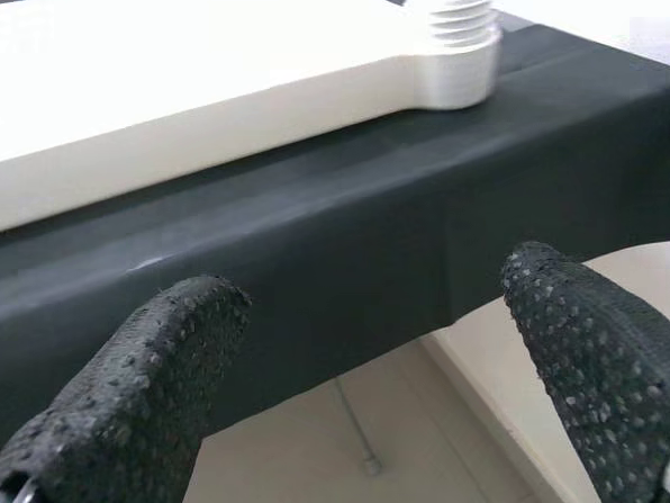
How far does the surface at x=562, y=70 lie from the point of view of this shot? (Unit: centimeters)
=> 28.7 centimeters.
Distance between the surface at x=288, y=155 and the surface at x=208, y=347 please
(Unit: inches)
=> 7.0 inches.
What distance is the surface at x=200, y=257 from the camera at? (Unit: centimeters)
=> 19.6 centimeters.
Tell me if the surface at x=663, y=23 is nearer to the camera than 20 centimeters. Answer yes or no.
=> No.
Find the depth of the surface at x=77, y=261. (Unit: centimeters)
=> 20.1 centimeters.
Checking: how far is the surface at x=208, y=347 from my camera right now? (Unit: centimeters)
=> 8.2 centimeters.
